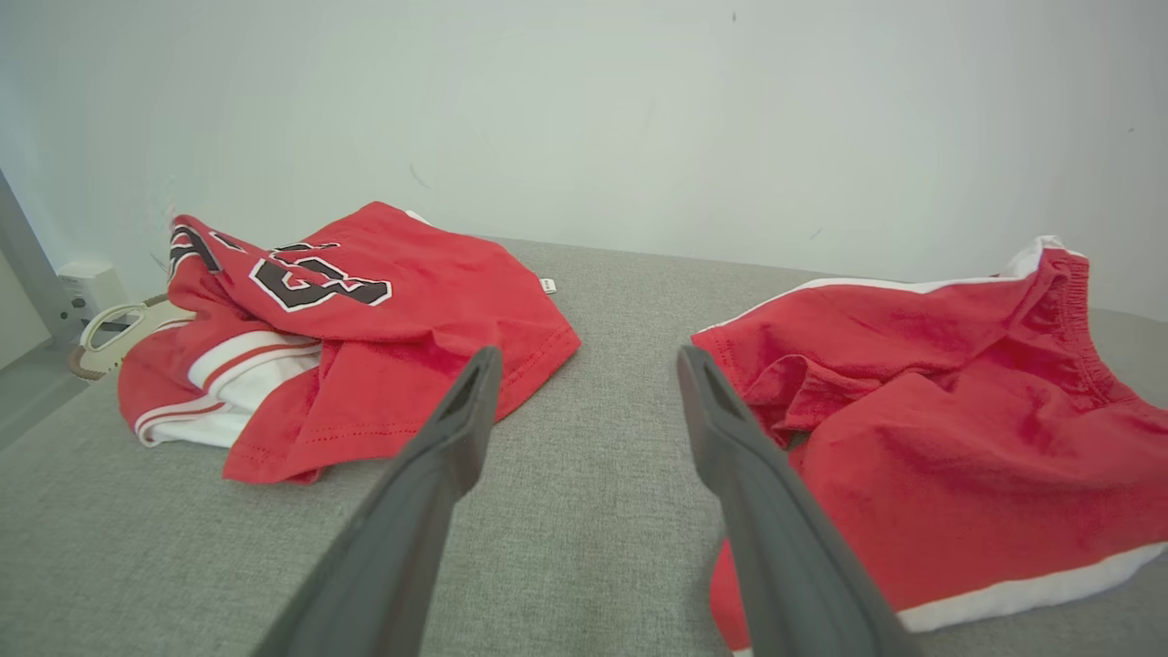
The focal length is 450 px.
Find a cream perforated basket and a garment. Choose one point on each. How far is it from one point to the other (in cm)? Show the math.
Cream perforated basket: pixel (95, 361), depth ~ 55.5 cm
Garment: pixel (979, 462), depth ~ 16.7 cm
Offset in the image plane ~ 79.4 cm
Depth offset = 55.5 - 16.7 = 38.8 cm
Distance = sqrt(offset in the image plane**2 + depth offset**2) = sqrt(79.4**2 + 38.8**2) = 88.4 cm
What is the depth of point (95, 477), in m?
0.189
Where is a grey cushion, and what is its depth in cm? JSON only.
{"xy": [160, 555], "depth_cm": 16.2}
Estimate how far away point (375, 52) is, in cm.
52.7
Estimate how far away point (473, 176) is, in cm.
58.7
